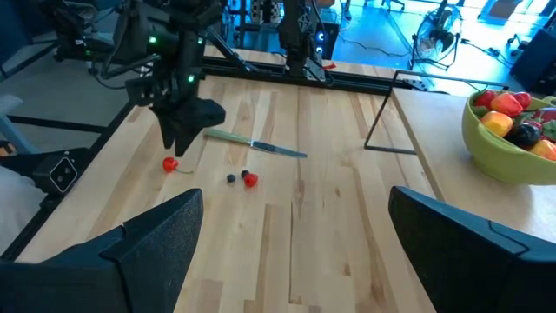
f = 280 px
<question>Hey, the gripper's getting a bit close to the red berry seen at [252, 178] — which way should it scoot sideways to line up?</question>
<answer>Left.</answer>
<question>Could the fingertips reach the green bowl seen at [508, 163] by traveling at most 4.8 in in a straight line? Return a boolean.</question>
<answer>False</answer>
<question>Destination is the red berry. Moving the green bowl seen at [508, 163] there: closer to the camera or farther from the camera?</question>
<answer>Farther.</answer>
